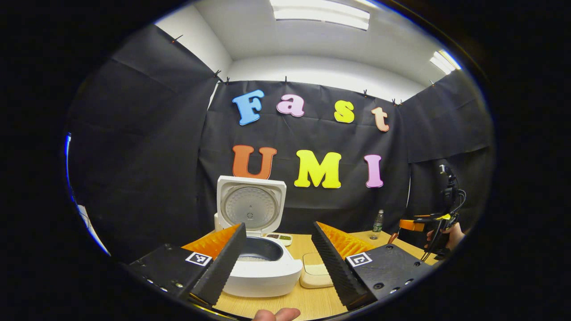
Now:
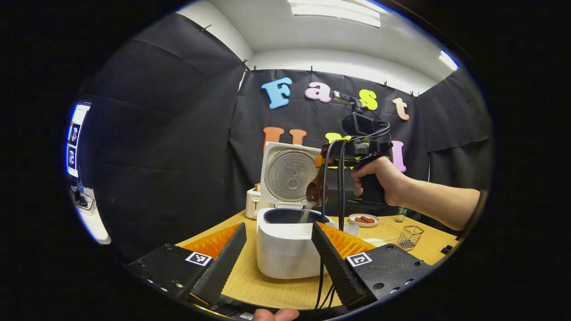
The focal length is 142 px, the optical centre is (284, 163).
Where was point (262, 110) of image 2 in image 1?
[232, 127]
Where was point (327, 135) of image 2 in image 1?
[298, 153]
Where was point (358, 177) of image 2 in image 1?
moved
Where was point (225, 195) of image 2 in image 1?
[198, 213]
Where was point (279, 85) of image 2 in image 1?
[250, 99]
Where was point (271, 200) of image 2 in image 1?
hidden
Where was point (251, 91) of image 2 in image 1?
[222, 106]
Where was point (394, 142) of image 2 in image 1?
[371, 157]
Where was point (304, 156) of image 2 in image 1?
[260, 190]
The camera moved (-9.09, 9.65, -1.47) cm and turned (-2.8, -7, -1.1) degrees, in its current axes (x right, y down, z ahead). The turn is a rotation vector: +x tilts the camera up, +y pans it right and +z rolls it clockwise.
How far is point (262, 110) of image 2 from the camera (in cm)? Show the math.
Match in image 1: (232, 127)
Lens distortion: too large to triangulate
Depth: about 100.7 cm
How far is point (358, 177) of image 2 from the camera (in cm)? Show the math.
Match in image 1: it moved, so can't triangulate
Depth: about 22.8 cm
